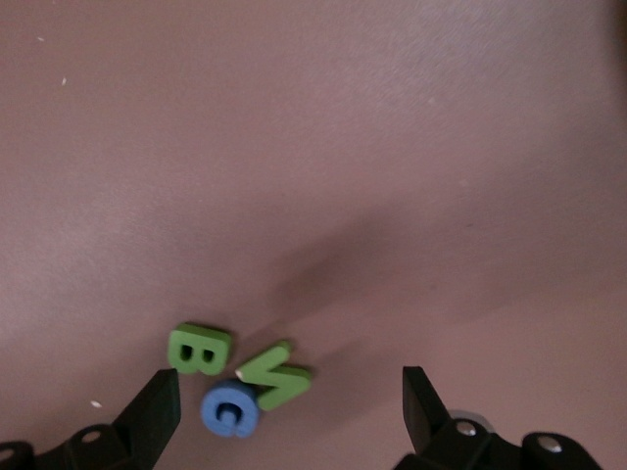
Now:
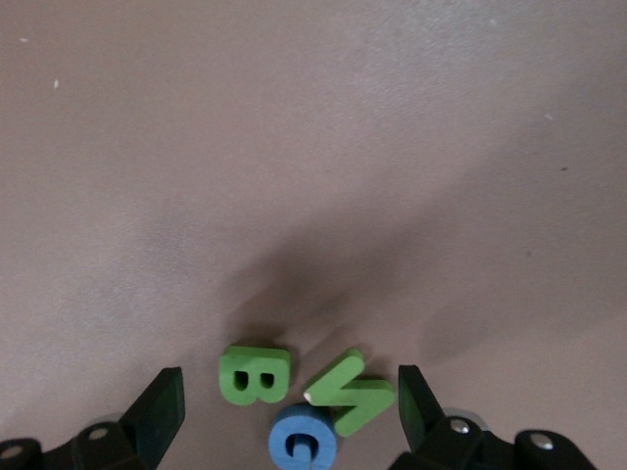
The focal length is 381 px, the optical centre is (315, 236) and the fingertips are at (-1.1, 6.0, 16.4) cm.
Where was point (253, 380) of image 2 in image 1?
[196, 354]
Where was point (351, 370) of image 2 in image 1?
[278, 358]
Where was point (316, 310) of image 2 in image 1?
[258, 305]
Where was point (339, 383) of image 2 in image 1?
[266, 367]
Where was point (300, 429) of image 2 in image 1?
[229, 399]
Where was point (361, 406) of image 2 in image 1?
[282, 388]
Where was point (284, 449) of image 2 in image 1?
[214, 414]
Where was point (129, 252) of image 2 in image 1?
[107, 232]
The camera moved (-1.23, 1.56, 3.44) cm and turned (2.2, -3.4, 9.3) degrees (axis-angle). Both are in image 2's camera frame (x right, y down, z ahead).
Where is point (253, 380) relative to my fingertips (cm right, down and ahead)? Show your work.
Same point in image 1: (196, 354)
Lens distortion: small
Without the rotation = (196, 354) rotated by (-2.2, 3.4, -9.3) degrees = (240, 384)
Shift in x = 240 − 253 = -13 px
Pixels from centre = 240 − 315 = -75 px
Depth = (focal length × move right − pixels from centre × move ahead) ÷ shift = (381 × (-1.23) − (-75) × 3.44) ÷ (-13) = (-468.63 − (-258)) ÷ (-13) = -210.63 ÷ (-13) = 16.2 cm
Right of the camera = (x − centre x) × depth ÷ focal length = (253 − 315) × 16.2 ÷ 381 = -2.6 cm
Down from the camera = (y − centre y) × depth ÷ focal length = (380 − 236) × 16.2 ÷ 381 = 6.1 cm
Offset = (right, down, depth) − fingertips = (-2.6, 6.1, 16.2) − (-1.1, 6.0, 16.4) = (-1.5, 0.1, -0.2) cm
Between the fingers? yes
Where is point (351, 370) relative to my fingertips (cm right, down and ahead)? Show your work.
Same point in image 1: (278, 358)
Lens distortion: small
Without the rotation = (278, 358) rotated by (-2.2, 3.4, -9.3) degrees = (322, 377)
Shift in x = 322 − 351 = -29 px
Pixels from centre = 322 − 315 = 7 px
Depth = (focal length × move right − pixels from centre × move ahead) ÷ shift = (381 × (-1.23) − 7 × 3.44) ÷ (-29) = (-468.63 − 24.08) ÷ (-29) = -492.71 ÷ (-29) = 17.0 cm
Right of the camera = (x − centre x) × depth ÷ focal length = (351 − 315) × 17.0 ÷ 381 = 1.6 cm
Down from the camera = (y − centre y) × depth ÷ focal length = (370 − 236) × 17.0 ÷ 381 = 6.0 cm
Offset = (right, down, depth) − fingertips = (1.6, 6.0, 17.0) − (-1.1, 6.0, 16.4) = (2.7, 0.0, 0.6) cm
Between the fingers? maybe
